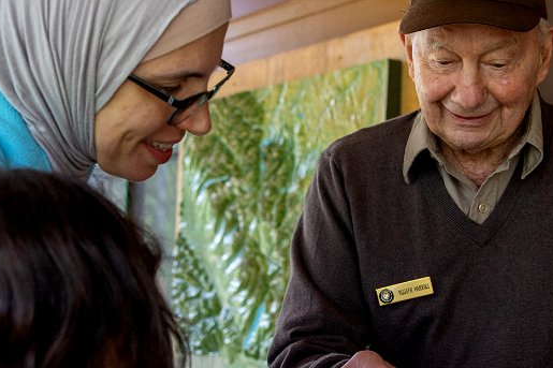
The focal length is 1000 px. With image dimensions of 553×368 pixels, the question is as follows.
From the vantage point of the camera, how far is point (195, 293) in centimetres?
486

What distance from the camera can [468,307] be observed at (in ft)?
6.03

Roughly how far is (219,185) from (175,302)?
708 mm

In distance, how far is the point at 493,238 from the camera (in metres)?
1.87

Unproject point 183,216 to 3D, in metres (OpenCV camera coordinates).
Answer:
(-0.47, 0.16, 5.04)

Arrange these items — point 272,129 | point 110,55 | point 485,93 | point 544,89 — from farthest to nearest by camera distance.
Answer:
point 272,129, point 544,89, point 485,93, point 110,55

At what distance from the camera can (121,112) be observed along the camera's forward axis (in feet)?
4.45

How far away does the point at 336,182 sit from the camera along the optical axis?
199 centimetres

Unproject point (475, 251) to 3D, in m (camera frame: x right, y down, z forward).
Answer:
(0.37, 0.13, 1.86)

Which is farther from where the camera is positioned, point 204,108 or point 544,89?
point 544,89

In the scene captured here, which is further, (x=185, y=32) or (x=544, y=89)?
(x=544, y=89)

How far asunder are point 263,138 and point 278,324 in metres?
2.62

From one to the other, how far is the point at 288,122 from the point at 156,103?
2948 mm

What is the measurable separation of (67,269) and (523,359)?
1119mm

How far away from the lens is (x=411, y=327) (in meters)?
1.86

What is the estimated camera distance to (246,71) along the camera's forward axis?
4.71 meters

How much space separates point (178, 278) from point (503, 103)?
331cm

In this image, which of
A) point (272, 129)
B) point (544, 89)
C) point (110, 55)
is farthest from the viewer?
point (272, 129)

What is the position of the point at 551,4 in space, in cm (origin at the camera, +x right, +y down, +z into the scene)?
(93, -60, 339)

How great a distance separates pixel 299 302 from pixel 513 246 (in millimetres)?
412

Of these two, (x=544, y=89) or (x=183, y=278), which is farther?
(x=183, y=278)

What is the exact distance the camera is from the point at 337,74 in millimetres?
4010

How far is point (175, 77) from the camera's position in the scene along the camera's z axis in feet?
4.49
